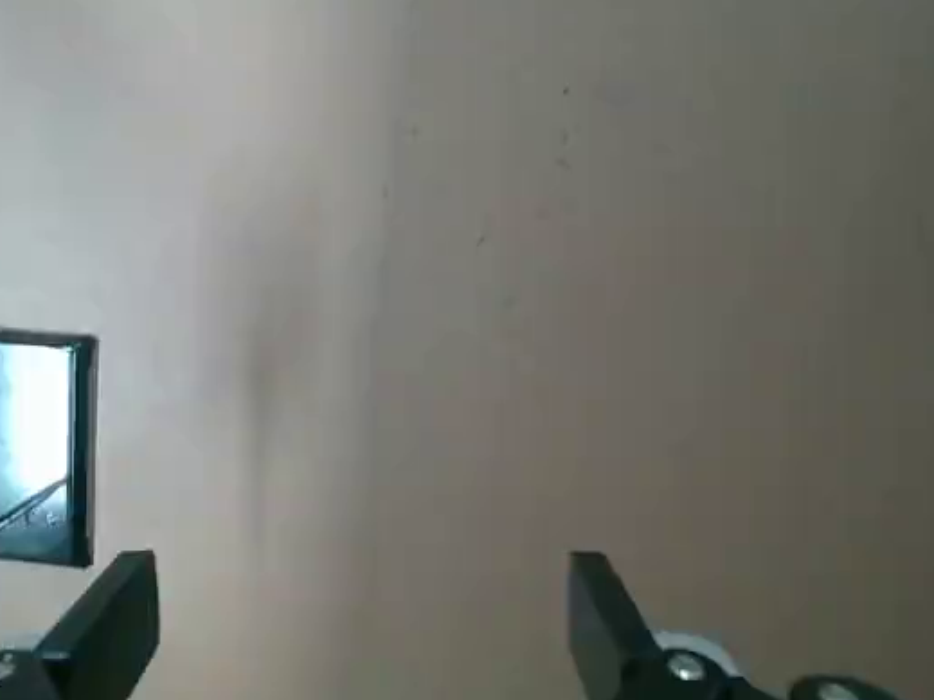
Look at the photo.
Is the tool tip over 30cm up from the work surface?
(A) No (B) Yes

(B)

